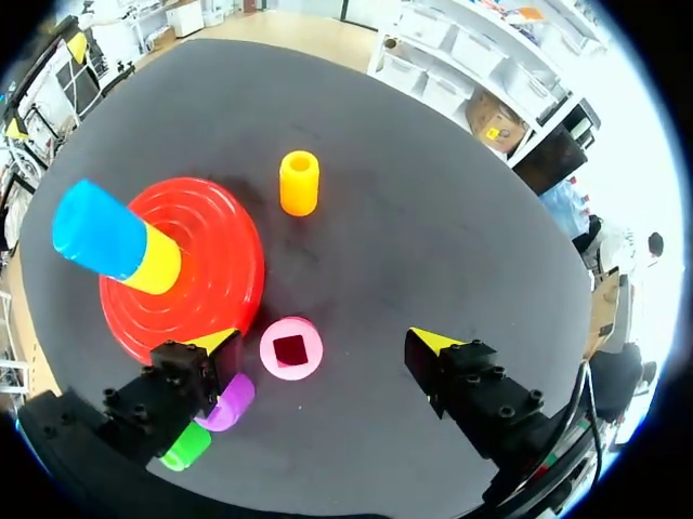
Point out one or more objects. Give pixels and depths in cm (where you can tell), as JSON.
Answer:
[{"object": "purple cylinder", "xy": [234, 399], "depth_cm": 11.0}, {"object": "pink cylinder", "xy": [291, 350], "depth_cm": 11.5}, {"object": "green cylinder", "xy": [185, 444]}]

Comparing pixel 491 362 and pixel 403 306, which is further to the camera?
pixel 403 306

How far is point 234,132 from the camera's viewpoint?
0.214m

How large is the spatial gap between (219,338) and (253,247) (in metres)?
0.084

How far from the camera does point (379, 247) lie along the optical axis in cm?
19.6

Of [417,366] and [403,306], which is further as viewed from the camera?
[403,306]

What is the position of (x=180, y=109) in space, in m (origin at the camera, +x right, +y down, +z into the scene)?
(-0.213, -0.200, 0.219)

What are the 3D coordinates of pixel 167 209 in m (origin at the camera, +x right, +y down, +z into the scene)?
(-0.140, -0.037, 0.155)

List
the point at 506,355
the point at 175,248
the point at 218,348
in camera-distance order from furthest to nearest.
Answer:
the point at 506,355 → the point at 175,248 → the point at 218,348

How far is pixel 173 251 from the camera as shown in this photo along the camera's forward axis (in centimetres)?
13.7

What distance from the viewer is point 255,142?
0.213 meters

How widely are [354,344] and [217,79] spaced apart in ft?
1.314

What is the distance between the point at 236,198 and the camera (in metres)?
0.192

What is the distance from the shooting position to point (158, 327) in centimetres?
12.8

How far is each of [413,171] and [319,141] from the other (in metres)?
0.105

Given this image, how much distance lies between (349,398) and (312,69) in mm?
415

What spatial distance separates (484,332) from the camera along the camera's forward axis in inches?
7.24

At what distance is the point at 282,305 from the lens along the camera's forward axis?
0.171 metres
